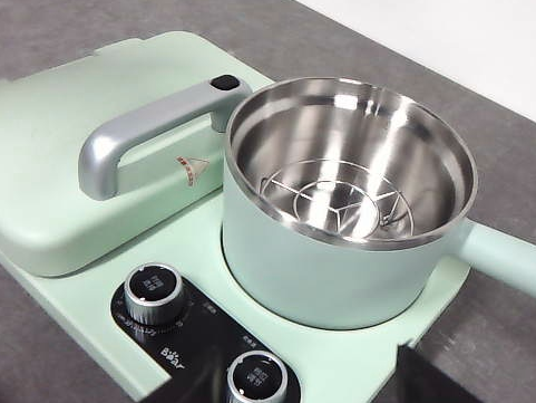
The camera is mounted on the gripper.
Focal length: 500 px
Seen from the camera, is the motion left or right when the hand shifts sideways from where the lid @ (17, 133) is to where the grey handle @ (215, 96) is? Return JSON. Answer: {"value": "right"}
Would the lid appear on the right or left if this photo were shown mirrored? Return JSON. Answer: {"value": "right"}
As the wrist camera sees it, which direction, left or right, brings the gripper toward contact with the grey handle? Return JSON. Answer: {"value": "left"}
